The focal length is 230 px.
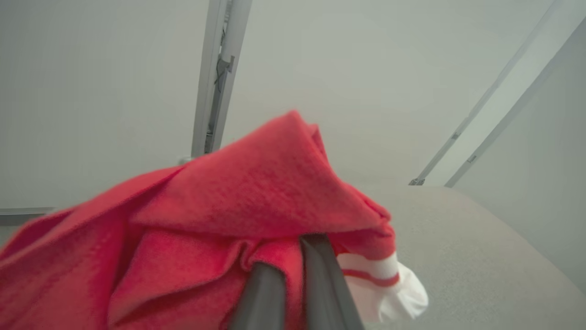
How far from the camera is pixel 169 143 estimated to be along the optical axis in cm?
54.4

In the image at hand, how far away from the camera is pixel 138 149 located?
20.62 inches

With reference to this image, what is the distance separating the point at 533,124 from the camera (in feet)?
2.416

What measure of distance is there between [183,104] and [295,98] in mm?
271

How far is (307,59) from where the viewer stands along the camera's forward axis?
0.538 metres

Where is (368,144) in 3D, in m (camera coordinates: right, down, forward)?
(0.273, -0.142, 0.809)

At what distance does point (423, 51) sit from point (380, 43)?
0.156 metres

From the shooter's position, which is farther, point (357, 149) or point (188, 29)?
point (357, 149)

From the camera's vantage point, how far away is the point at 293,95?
23.13 inches

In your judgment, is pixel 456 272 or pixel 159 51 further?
pixel 159 51

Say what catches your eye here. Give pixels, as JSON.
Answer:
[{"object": "seat", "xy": [458, 248]}]

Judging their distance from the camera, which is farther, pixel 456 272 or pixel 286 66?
pixel 286 66

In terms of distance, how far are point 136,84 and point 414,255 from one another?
23.35 inches

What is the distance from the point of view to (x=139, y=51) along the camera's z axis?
0.408 metres

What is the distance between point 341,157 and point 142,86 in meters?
0.607

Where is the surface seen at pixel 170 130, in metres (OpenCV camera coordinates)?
(-0.288, -0.125, 0.525)

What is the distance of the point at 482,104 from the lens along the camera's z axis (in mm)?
825

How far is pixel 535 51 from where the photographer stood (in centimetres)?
71.7
